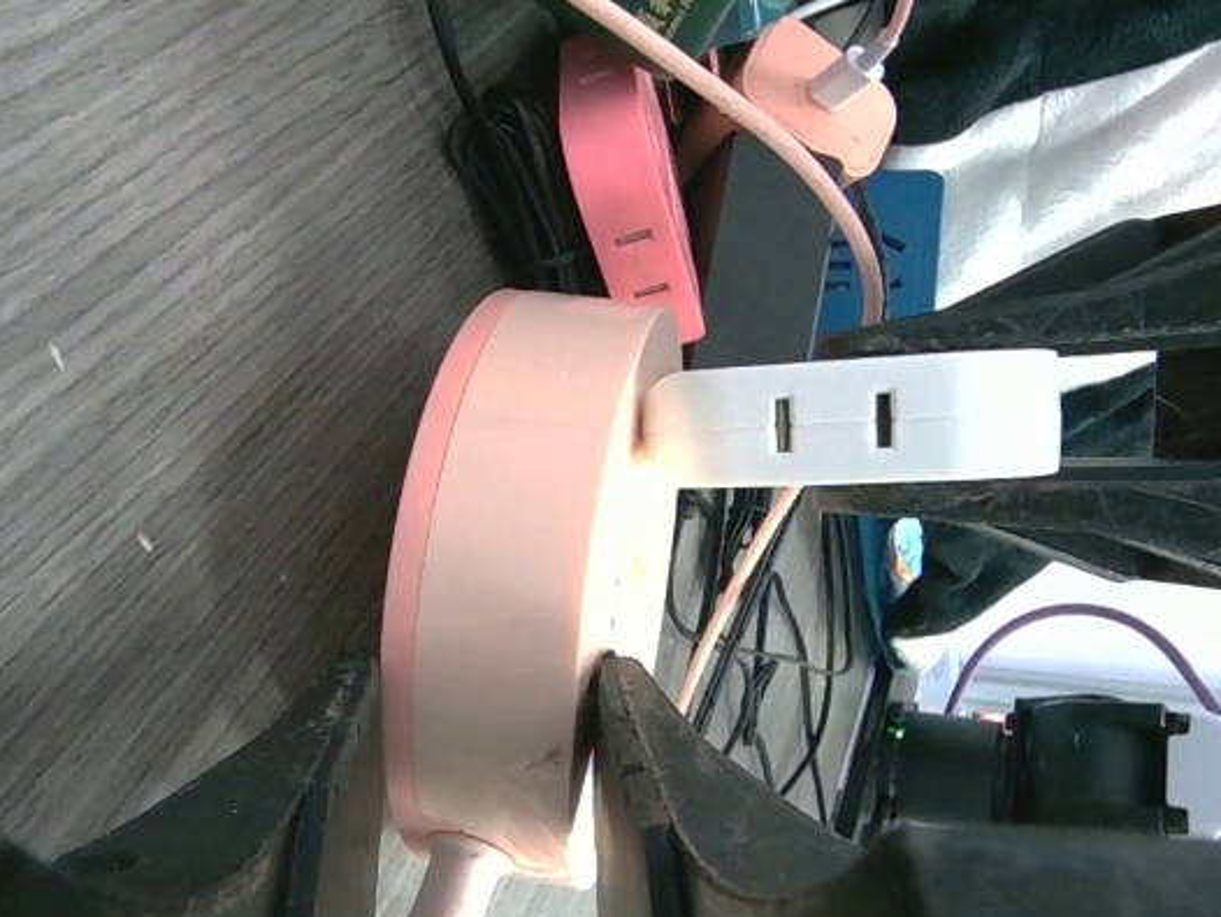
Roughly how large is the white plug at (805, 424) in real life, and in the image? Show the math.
Real size ≈ 5.5 cm
Edges: (641, 434), (1058, 411)
Apparent size = √((1058 − 641)² + (434 − 411)²) = 418 px
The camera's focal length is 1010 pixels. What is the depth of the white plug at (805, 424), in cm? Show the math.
Distance = focal length × real size ÷ apparent size = 1010 × 5.5 ÷ 418 = 13.3 cm
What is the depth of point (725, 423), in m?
0.137
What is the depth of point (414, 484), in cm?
13.5
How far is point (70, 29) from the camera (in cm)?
12.3
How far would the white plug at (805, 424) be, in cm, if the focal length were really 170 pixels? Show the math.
Distance = focal length × real size ÷ apparent size = 170 × 5.5 ÷ 418 = 2.2 cm
